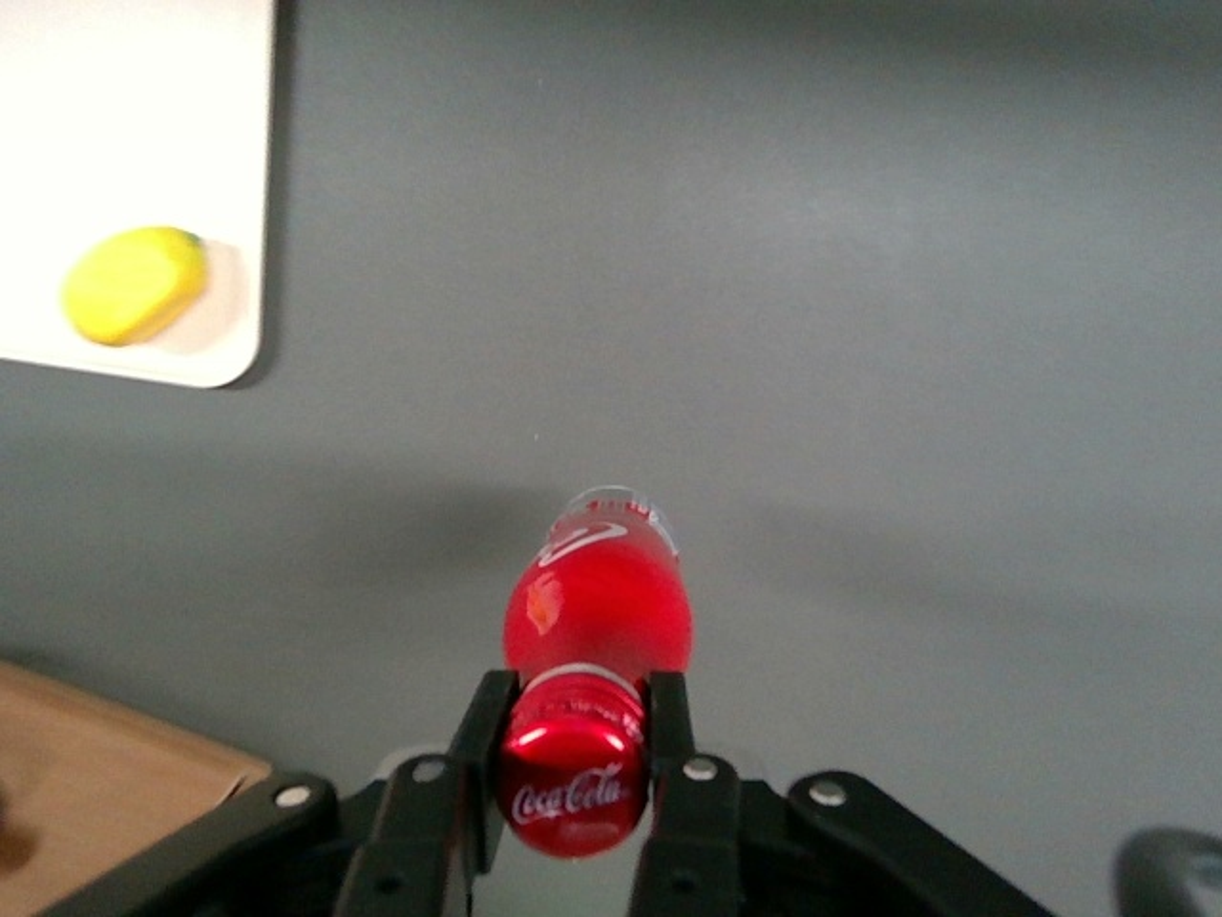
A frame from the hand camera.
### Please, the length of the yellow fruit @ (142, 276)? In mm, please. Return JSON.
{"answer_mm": 79}

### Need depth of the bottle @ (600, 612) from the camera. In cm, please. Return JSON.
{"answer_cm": 16.9}

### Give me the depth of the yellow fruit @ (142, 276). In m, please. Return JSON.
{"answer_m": 0.395}

